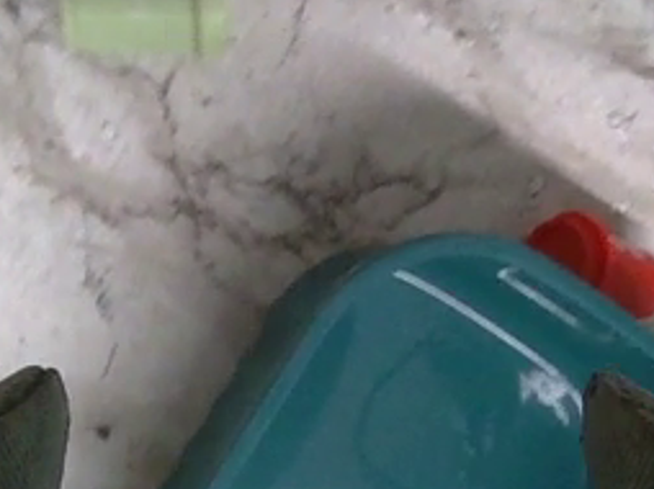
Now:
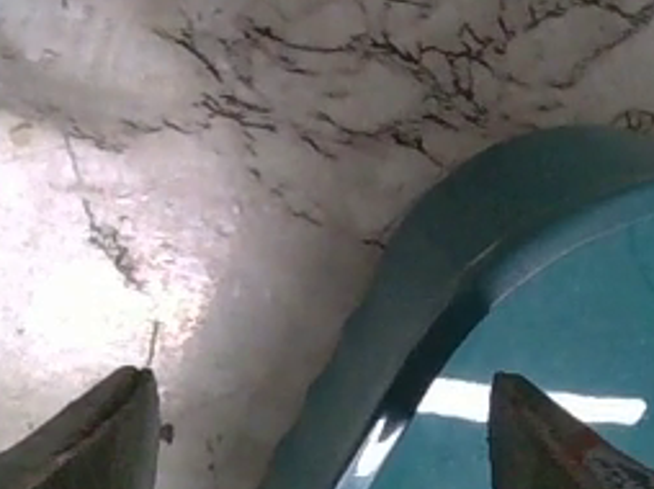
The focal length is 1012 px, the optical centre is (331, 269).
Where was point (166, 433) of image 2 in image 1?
[104, 433]
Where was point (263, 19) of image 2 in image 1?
[220, 157]
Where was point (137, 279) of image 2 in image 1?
[109, 314]
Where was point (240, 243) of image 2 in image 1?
[179, 298]
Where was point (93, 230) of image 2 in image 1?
[87, 276]
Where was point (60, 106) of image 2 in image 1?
[85, 190]
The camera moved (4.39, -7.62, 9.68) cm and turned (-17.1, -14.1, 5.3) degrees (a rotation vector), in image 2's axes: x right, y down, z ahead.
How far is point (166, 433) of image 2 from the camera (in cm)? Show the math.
Match in image 1: (104, 433)
Lens distortion: small
Without the rotation = (104, 433) rotated by (17.1, 14.1, -5.3) degrees = (360, 136)
Shift in y = 136 − 433 = -297 px
Pixels from centre = 136 − 269 = -133 px
Depth = (focal length × move down − pixels from centre × move ahead) / shift = (1012 × (-7.62) − (-133) × 9.68) / (-297) = (-7711.44 − (-1287.44)) / (-297) = -6424 / (-297) = 21.6 cm
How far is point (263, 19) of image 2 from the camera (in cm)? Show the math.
Match in image 1: (220, 157)
Lens distortion: small
Without the rotation = (220, 157) rotated by (17.1, 14.1, -5.3) degrees = (447, -171)
Shift in y = -171 − 19 = -190 px
Pixels from centre = -171 − 269 = -440 px
Depth = (focal length × move down − pixels from centre × move ahead) / shift = (1012 × (-7.62) − (-440) × 9.68) / (-190) = (-7711.44 − (-4259.2)) / (-190) = -3452.24 / (-190) = 18.2 cm
